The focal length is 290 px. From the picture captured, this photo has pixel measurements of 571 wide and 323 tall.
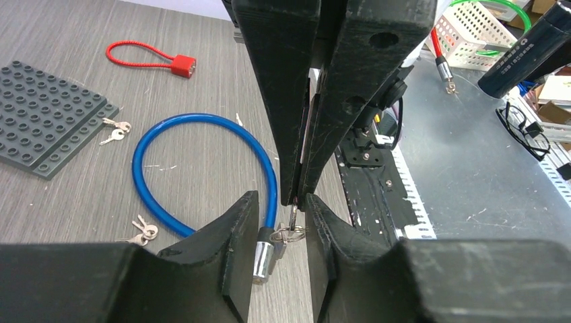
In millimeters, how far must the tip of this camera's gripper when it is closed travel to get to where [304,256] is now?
232

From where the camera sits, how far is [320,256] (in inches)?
3.07

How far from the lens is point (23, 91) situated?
1.201ft

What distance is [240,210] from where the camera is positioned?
0.374 ft

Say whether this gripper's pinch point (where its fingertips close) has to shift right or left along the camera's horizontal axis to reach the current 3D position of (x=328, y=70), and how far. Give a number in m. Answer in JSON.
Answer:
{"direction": "right", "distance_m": 0.017}

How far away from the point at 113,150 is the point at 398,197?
409mm

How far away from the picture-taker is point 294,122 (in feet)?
0.388

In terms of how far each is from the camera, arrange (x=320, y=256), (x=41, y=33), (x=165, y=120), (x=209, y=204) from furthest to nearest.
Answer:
(x=41, y=33) → (x=165, y=120) → (x=209, y=204) → (x=320, y=256)

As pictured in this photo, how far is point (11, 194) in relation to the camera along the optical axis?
0.311m

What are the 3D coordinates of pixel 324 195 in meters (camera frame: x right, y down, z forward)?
(0.056, 0.048, 0.418)

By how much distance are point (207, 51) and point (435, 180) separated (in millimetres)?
465

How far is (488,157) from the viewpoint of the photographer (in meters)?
0.569

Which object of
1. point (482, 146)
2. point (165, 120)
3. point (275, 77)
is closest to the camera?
point (275, 77)

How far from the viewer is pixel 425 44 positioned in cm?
79.0

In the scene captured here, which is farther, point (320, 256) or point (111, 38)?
point (111, 38)

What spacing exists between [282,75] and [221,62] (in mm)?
470

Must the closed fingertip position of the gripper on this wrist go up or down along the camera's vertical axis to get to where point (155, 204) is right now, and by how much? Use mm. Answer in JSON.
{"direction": "down", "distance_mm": 30}

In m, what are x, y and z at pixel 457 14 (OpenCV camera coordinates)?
(0.533, -0.458, 0.892)

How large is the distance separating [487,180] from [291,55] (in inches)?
22.70

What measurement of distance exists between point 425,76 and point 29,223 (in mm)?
768

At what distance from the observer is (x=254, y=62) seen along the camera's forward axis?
94 millimetres

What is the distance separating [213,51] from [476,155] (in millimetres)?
542

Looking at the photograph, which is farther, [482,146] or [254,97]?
[482,146]

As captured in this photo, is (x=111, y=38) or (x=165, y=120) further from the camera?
(x=111, y=38)

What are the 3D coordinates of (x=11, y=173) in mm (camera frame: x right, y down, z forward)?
(-308, 13, 324)

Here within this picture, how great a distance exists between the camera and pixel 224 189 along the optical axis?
1.254 ft

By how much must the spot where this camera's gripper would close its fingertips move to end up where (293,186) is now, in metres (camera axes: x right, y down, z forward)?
(0.007, -0.006, 0.000)
